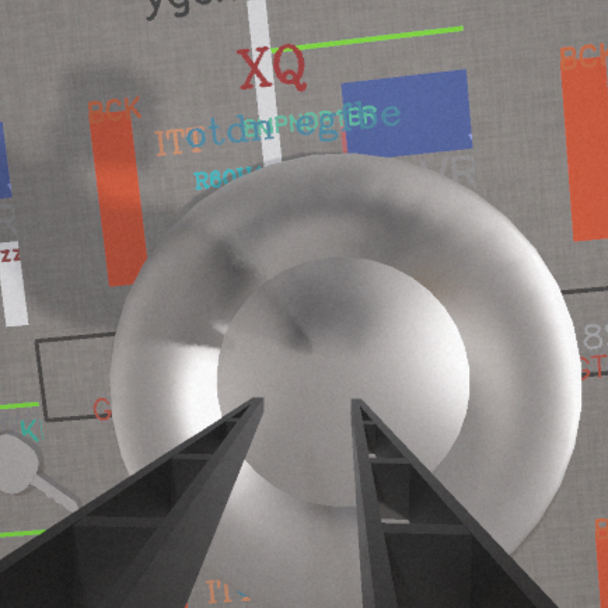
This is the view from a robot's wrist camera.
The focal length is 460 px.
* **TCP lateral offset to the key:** 13.7 cm left.
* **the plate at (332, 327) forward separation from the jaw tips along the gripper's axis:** 4.7 cm.
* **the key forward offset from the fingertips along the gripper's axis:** 5.2 cm.
